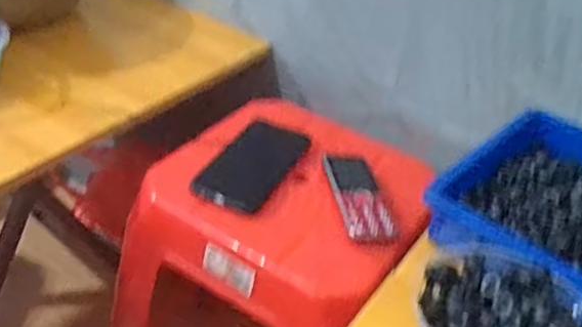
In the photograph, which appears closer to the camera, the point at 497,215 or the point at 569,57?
the point at 497,215

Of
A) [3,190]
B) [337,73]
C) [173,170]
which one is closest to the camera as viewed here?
[3,190]

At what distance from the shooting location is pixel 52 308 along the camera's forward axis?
3.647 feet

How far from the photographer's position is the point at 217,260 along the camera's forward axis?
63.0 centimetres

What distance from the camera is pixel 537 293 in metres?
0.470

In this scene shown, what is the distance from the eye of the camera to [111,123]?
69.5 cm

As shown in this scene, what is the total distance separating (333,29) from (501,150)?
0.297 metres

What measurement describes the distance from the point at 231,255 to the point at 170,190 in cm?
9.8

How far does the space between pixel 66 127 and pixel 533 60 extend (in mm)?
523

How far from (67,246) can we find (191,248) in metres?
0.663

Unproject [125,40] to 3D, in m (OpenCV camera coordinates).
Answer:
(-0.231, -0.172, 0.865)

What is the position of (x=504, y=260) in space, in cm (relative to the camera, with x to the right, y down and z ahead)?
(16.6, 7.6, 49.9)

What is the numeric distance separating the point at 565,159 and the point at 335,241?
0.254 meters

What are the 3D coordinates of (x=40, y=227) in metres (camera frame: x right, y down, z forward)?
(-0.481, 0.122, 1.177)

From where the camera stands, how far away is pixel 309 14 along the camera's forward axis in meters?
0.861

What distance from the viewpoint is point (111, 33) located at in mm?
870

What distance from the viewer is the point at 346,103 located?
872 millimetres

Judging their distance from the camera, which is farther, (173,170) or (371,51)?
(371,51)

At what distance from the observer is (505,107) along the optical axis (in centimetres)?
75.2

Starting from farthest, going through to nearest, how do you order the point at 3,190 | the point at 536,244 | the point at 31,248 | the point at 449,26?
the point at 31,248 > the point at 449,26 > the point at 3,190 > the point at 536,244

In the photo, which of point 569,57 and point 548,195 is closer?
point 548,195

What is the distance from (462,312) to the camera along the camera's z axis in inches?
17.71

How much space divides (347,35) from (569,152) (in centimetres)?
31.5
